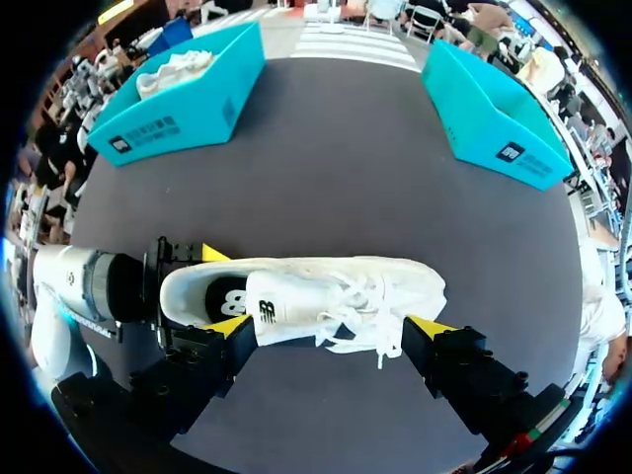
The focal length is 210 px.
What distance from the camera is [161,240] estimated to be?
18.4cm

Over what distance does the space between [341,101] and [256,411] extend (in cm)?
53.4

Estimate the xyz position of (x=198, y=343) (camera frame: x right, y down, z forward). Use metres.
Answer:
(-0.050, 0.038, 0.062)

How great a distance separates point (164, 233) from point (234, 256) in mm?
141

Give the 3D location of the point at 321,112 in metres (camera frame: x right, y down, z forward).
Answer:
(-0.015, -0.236, 0.321)

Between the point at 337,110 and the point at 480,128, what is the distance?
0.834 ft

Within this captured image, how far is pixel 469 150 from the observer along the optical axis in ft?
0.93

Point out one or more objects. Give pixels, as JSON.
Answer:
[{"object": "shoe", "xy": [316, 297]}]

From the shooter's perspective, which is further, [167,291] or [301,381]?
[301,381]

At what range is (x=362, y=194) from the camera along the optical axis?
284 mm

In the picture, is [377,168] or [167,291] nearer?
[167,291]

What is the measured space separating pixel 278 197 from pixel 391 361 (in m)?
0.27

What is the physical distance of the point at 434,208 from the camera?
0.938ft

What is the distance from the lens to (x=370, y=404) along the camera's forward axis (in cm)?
21.4

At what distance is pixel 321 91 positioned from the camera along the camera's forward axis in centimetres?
33.9

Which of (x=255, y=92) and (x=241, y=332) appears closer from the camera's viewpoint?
(x=241, y=332)

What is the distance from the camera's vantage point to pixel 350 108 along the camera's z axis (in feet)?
1.08

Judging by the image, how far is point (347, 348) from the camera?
8.44 inches
